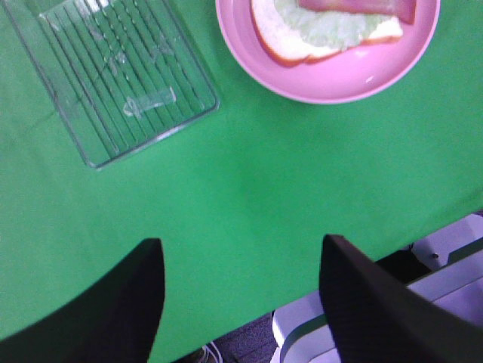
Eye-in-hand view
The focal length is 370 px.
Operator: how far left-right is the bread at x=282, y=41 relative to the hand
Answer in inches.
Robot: 1.8 in to the right
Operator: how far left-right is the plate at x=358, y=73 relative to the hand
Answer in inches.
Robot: 4.9 in to the right
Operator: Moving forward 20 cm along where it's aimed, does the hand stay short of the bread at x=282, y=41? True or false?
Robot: True
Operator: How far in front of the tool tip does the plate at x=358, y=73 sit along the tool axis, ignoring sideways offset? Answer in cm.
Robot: 28.3 cm
